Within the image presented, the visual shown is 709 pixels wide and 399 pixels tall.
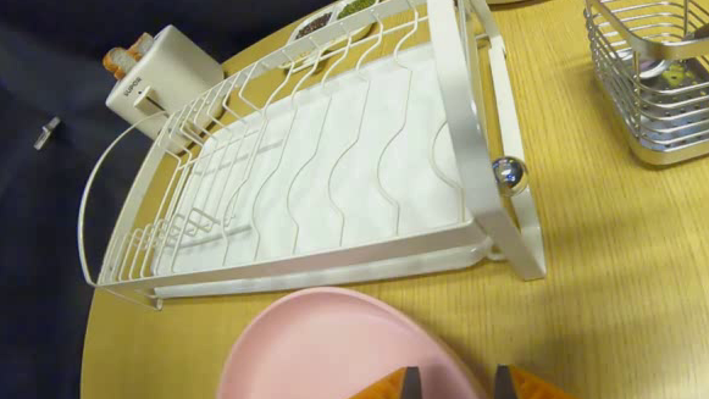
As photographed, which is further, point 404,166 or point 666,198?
point 404,166

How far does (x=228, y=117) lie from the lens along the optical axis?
1.800 feet

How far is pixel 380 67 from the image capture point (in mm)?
393

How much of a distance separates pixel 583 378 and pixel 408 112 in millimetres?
266

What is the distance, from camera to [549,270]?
0.187 meters

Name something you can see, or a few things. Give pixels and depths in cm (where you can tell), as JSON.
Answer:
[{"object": "wire basket", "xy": [679, 88]}, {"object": "pink plate", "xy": [314, 381], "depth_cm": 22.2}, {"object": "white dish rack", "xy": [325, 161], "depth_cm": 35.4}, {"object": "white box", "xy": [160, 78], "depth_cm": 49.8}]

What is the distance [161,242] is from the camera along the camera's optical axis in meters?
0.452

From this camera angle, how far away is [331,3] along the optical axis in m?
0.673

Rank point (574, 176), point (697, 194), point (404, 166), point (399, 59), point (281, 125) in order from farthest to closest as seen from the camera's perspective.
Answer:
point (281, 125), point (399, 59), point (404, 166), point (574, 176), point (697, 194)

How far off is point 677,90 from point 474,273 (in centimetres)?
15.9

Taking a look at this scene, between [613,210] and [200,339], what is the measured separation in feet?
1.169

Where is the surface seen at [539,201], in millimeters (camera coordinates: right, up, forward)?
(108, -1, 217)

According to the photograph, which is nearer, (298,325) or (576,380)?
(576,380)

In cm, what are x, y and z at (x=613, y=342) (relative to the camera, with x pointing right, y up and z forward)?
(11.5, -7.7, 14.4)

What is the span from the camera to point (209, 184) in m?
0.464

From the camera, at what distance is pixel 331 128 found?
0.377 meters

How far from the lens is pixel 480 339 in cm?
18.8

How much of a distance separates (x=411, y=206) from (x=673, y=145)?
0.173 meters
